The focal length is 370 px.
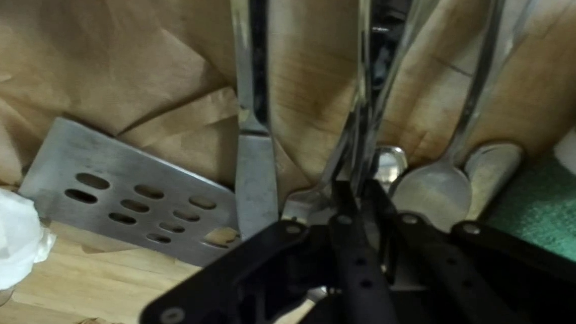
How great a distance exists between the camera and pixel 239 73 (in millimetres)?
136

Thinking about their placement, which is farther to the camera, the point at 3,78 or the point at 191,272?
the point at 191,272

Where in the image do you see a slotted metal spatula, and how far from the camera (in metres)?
(132, 194), 0.187 metres

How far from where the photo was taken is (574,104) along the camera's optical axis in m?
0.14

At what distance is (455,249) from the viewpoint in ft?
0.34

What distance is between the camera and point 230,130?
0.16 metres

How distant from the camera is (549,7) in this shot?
0.11 m

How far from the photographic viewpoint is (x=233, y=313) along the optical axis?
0.09 metres

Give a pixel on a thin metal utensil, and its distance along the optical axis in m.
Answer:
(361, 149), 0.152 m

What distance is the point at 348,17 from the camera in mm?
124

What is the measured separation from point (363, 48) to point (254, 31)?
0.123ft

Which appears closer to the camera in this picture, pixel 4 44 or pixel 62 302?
pixel 4 44

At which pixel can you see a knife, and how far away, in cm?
(256, 179), 17.1 cm

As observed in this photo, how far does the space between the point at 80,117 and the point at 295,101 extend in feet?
0.29

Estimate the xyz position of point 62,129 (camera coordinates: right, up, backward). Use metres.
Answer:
(-0.093, 0.013, -0.153)

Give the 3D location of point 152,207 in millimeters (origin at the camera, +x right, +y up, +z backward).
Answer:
(-72, -25, -197)

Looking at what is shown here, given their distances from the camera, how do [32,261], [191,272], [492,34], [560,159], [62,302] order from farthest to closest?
[62,302], [191,272], [32,261], [560,159], [492,34]

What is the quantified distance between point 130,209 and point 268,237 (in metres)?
0.11

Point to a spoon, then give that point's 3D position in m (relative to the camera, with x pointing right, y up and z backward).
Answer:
(435, 192), at (0.065, -0.013, -0.164)

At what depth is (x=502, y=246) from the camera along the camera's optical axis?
111mm

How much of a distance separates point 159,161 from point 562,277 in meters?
0.15
